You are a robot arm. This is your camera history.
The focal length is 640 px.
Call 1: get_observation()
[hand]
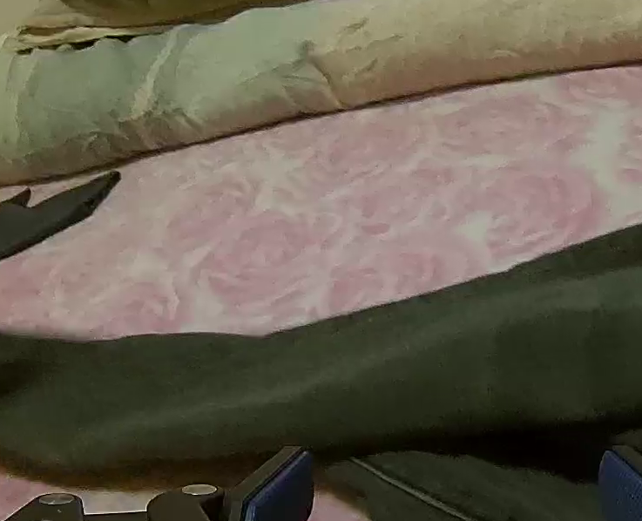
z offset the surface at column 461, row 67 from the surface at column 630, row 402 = 408 millimetres.
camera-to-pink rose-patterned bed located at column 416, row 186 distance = 460 millimetres.
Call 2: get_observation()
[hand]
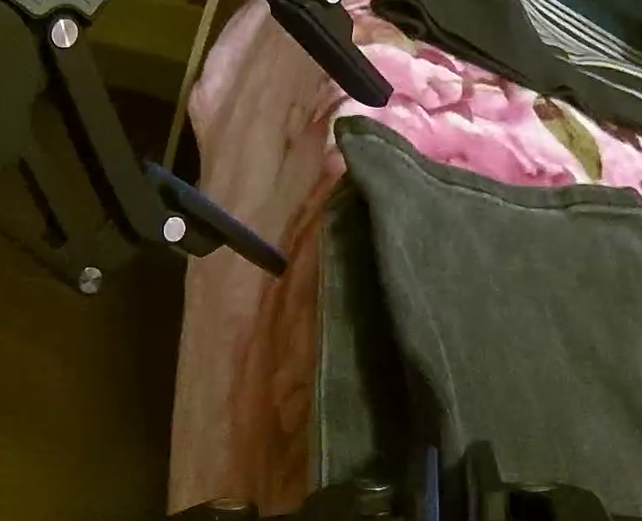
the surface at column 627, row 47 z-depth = 397 millimetres.
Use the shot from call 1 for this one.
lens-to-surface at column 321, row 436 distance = 237 millimetres.
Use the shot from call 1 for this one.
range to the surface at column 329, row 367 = 262 millimetres.
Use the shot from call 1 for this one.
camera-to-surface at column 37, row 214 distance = 789 millimetres.
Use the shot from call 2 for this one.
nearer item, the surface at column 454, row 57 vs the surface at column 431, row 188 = The surface at column 431, row 188.
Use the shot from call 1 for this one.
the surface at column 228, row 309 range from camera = 404 millimetres.
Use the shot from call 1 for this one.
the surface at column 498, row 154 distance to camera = 457 millimetres.
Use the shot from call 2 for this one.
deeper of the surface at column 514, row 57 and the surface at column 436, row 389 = The surface at column 514, row 57.
